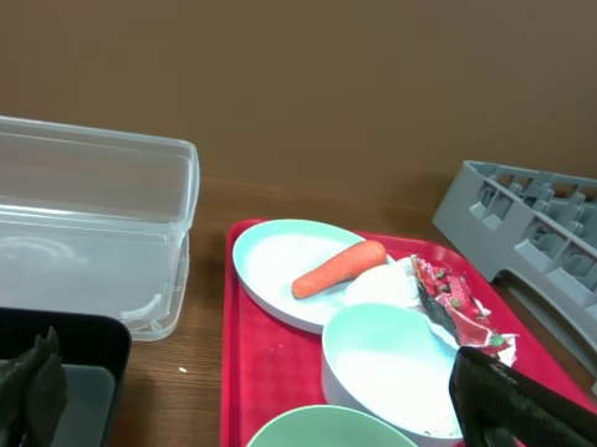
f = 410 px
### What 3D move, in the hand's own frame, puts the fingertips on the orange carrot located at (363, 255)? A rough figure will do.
111 millimeters right, 143 millimeters down and 296 millimeters forward

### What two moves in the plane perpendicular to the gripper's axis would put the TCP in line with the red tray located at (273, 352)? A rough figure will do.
13 millimeters right and 167 millimeters down

